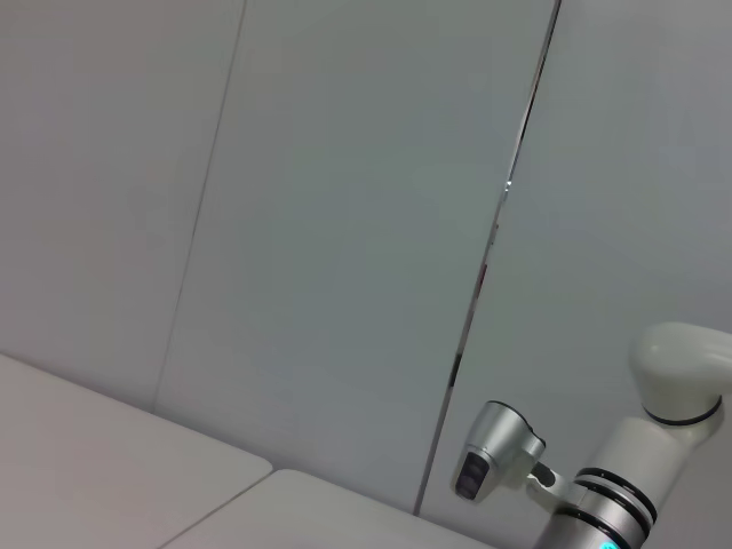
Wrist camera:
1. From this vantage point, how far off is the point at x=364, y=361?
I'd say 33.6 inches.
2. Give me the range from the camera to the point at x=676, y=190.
Estimated at 29.5 inches.
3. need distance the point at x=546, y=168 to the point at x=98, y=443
About 23.4 inches.
